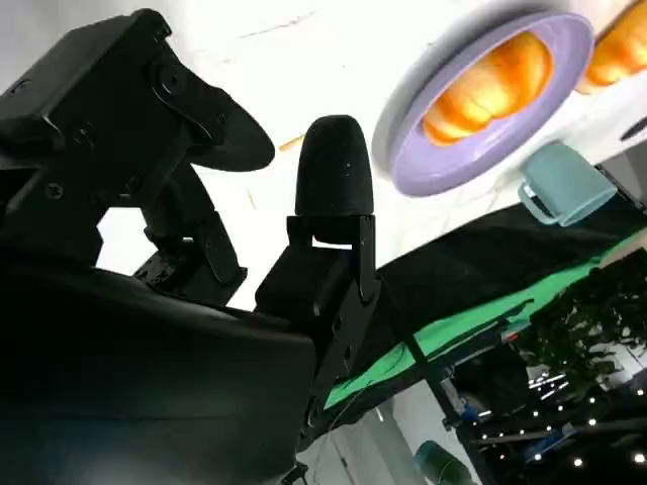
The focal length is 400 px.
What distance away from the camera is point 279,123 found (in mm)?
267

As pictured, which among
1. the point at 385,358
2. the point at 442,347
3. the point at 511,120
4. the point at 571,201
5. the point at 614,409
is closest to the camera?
the point at 511,120

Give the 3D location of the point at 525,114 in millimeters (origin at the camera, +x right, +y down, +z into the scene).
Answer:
(201, -132, 393)

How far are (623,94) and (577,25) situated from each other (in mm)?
275

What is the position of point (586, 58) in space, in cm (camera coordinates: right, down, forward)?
(22.0, -15.8, 32.8)

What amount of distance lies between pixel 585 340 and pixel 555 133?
135.11 inches

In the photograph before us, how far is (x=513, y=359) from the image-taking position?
9.134 ft

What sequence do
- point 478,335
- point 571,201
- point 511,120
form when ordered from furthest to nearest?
point 478,335, point 571,201, point 511,120

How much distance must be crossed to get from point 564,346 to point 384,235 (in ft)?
11.414

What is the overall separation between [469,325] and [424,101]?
0.788 meters

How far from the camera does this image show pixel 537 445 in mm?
5486

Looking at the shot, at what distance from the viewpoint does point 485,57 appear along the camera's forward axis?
10.76 inches

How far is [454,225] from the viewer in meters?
0.612

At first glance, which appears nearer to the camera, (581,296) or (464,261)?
(464,261)

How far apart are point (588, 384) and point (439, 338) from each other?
10.448 feet

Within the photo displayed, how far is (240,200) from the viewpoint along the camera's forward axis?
31.5 centimetres

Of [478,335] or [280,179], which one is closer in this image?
[280,179]

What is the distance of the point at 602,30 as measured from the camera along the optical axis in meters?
0.354

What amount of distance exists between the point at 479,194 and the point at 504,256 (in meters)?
0.431

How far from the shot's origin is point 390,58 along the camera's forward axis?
0.869 ft

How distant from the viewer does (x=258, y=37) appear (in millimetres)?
210

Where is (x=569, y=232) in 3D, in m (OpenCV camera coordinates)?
(0.586, -0.033, 0.937)
